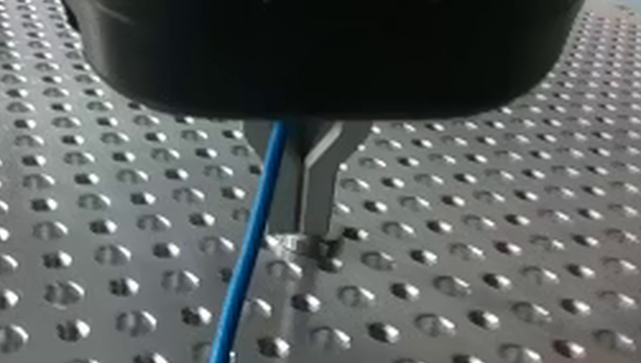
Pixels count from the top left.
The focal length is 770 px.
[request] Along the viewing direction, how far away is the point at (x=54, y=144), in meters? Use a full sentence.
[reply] The point at (x=54, y=144) is at a depth of 0.246m.
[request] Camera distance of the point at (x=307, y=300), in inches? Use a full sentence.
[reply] The z-distance from the camera to the point at (x=307, y=300) is 7.7in.
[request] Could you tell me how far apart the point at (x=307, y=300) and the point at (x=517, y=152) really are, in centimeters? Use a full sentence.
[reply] A straight line from the point at (x=307, y=300) to the point at (x=517, y=152) would be 13.7cm long.
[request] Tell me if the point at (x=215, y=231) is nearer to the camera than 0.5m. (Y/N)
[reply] Y.
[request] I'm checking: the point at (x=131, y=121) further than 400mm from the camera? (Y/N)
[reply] N.
